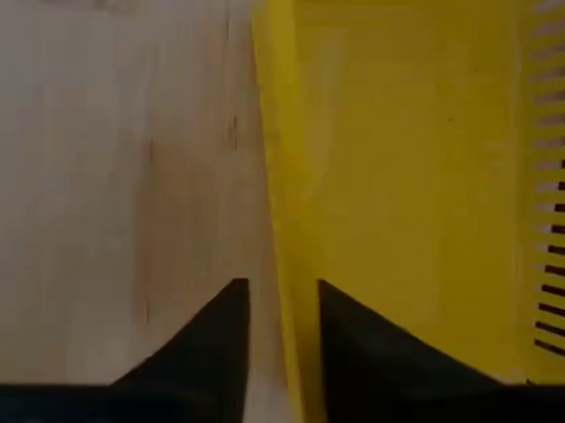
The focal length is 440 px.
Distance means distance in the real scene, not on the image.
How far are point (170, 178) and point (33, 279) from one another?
2.05 inches

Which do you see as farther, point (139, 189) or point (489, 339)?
point (489, 339)

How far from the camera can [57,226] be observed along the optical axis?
0.128 meters

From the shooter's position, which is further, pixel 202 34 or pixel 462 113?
pixel 462 113

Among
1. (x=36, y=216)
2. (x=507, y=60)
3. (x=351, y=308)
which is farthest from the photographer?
(x=507, y=60)

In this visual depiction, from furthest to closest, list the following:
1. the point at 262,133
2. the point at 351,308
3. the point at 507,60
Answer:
1. the point at 507,60
2. the point at 262,133
3. the point at 351,308

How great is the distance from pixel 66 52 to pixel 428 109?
121 mm

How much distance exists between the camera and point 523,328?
0.579 ft

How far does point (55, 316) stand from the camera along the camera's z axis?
5.14 inches

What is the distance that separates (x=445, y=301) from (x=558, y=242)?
0.044m

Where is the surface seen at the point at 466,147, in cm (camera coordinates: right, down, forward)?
(6.7, -2.3, 16.9)

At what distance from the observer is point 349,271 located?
0.160 metres

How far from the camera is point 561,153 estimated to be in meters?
0.163

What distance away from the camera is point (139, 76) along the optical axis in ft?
0.428

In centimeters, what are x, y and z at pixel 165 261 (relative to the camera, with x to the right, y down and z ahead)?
(-3.8, 1.6, 14.0)

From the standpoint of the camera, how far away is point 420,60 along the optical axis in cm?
15.9

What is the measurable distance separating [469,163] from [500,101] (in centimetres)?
2.5

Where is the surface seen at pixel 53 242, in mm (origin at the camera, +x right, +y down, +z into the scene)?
(-70, 10, 128)

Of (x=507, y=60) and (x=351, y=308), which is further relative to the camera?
(x=507, y=60)

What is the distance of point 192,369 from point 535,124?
6.28 inches

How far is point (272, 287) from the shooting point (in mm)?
154

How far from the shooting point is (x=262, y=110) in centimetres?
14.4

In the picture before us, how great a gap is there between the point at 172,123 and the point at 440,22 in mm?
99
